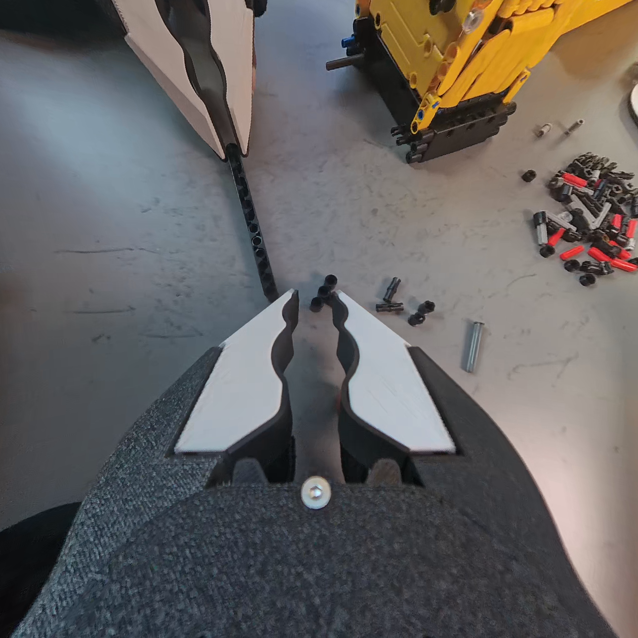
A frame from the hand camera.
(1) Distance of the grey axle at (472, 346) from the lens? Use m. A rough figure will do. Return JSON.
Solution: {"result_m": 0.16}
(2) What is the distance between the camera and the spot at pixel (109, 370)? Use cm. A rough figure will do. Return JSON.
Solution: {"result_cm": 14}
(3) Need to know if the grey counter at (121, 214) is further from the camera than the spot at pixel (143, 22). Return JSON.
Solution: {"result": true}
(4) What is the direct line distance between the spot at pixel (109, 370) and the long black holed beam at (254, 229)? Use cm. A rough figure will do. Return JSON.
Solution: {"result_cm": 11}
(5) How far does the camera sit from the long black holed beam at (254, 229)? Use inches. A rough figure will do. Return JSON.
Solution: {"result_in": 6}
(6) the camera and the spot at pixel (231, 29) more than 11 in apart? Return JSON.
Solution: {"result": false}
